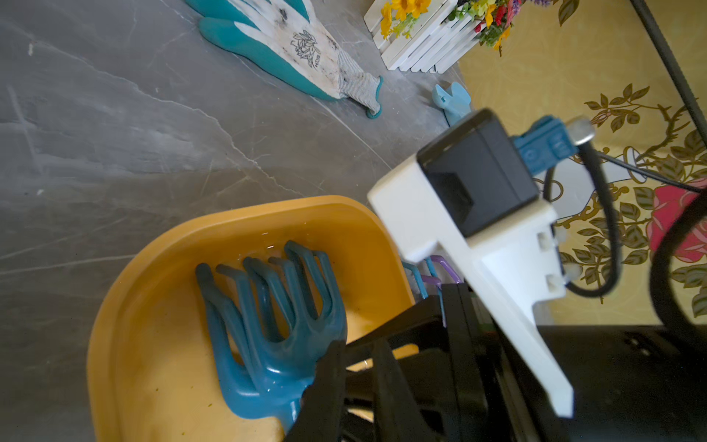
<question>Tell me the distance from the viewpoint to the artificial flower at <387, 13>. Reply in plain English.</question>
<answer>Depth: 31.8 centimetres.</answer>
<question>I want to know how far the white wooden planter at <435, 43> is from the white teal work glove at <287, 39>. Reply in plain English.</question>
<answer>The distance is about 26.4 centimetres.</answer>
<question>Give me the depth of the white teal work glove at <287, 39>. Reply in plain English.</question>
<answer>25.6 centimetres.</answer>
